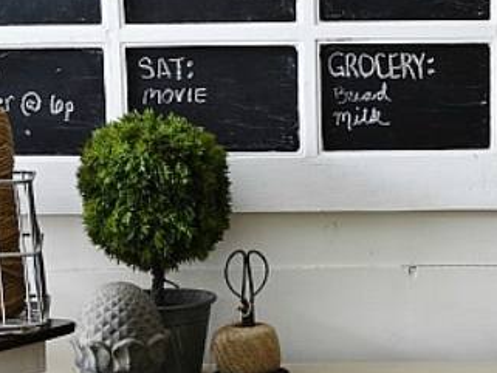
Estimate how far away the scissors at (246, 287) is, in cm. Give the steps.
Edge pixels: (246, 249), (246, 327)
Physical span across the line of sight ≈ 15.4 cm
Span in pixels = 327 - 249 = 78 px
Focal length ≈ 1110 px
Distance from the camera = focal length * physical span / span in pixels = 1110 * 15.4 / 78 = 219.2 cm
